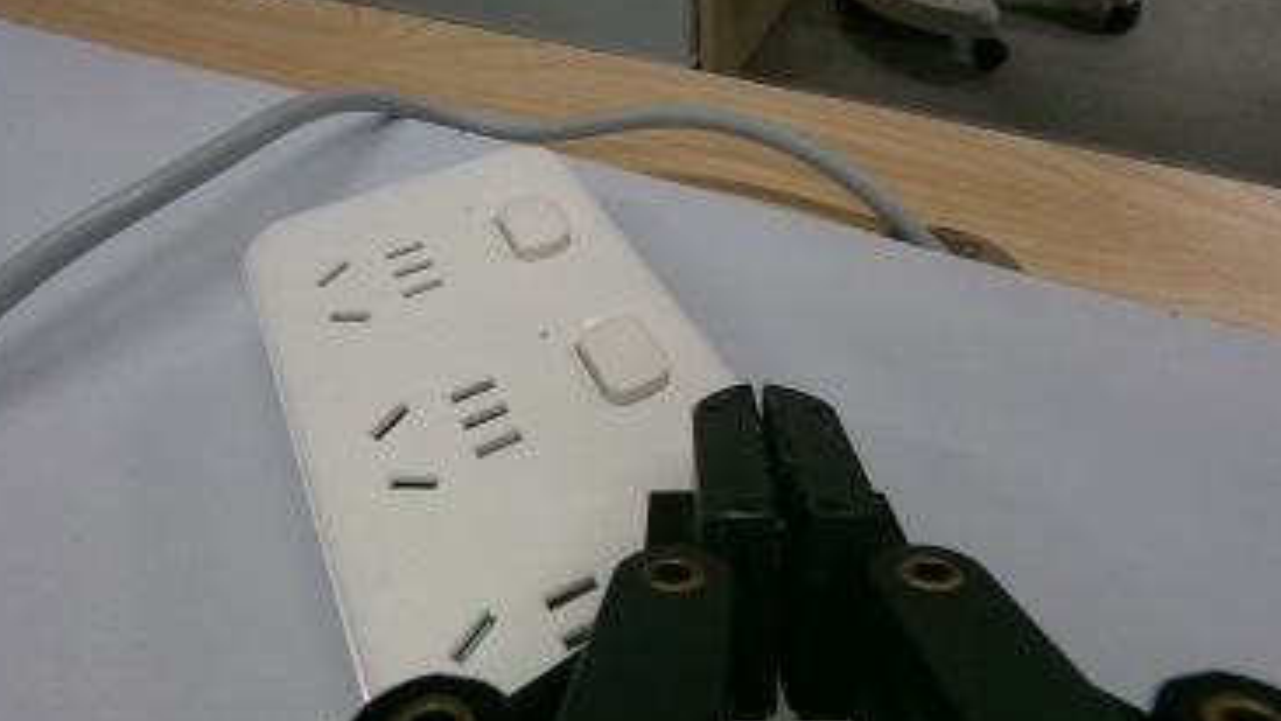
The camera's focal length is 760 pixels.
Planning a pinch grasp on the white button: how wide is it, in inches?
=> 0.5
Estimate the distance from the camera to the white button. (in inches)
=> 5.1
Need depth of the white power strip from the camera. (in inches)
=> 4.8
